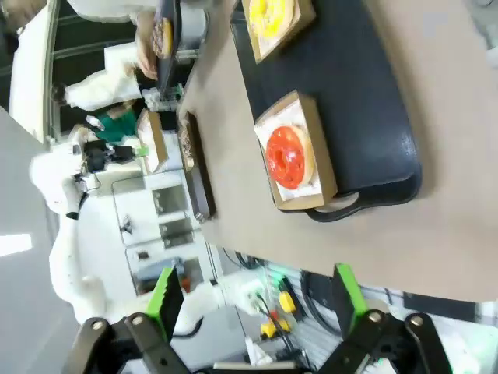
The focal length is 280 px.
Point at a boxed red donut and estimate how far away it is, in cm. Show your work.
Pixel: (289, 130)
Edge pixels: (280, 99), (310, 208)
Apparent size = sqrt((310 - 280)^2 + (208 - 99)^2) = 113 px
Physical size ≈ 15.0 cm
Distance from the camera = focal length * physical size / apparent size = 280 * 15.0 / 113 = 37.2 cm
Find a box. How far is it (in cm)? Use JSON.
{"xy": [305, 15], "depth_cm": 28.3}
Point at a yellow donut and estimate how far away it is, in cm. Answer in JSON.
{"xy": [270, 15], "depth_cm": 33.2}
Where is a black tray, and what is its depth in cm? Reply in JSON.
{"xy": [334, 62], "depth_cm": 30.0}
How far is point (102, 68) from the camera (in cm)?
391.9
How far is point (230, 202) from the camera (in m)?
0.769
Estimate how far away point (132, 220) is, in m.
4.204
